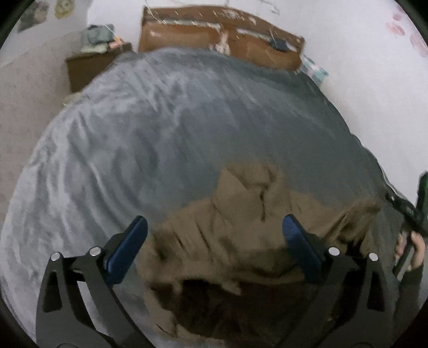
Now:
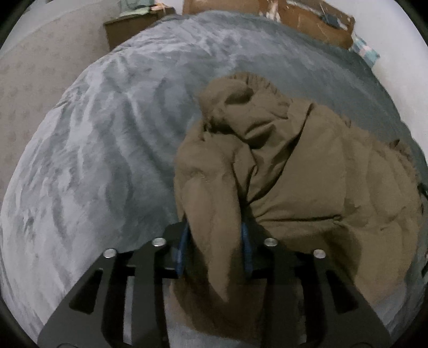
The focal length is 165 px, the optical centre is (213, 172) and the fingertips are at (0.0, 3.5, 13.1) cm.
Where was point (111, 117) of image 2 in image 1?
[82, 189]
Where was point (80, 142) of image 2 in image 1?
[62, 209]
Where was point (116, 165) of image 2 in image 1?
[95, 232]
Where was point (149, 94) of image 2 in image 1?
[108, 167]
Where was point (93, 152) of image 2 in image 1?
[76, 221]
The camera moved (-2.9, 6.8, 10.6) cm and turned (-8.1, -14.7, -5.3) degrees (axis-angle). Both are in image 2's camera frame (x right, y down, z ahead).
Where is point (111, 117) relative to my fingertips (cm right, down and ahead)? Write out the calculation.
In image 1: (82, 189)
Lens distortion: too large to triangulate
Depth by eye ~ 24.2 cm
Right of the camera ~ -18.2 cm
Down from the camera ~ -9.8 cm
From the fingertips = (right, down, depth) - fingertips = (-18.2, -9.8, 24.2) - (0.0, 3.5, 13.1) = (-18.2, -13.3, 11.1) cm
Would closing now pinch that exact spot? no
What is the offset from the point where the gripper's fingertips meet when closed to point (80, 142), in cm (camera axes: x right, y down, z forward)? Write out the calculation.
In image 1: (62, 209)
Lens distortion: too large to triangulate
Depth by eye ~ 21.2 cm
Right of the camera ~ -22.7 cm
Down from the camera ~ -5.1 cm
From the fingertips = (right, down, depth) - fingertips = (-22.7, -5.1, 21.2) - (0.0, 3.5, 13.1) = (-22.7, -8.6, 8.1) cm
Would closing now pinch that exact spot? no
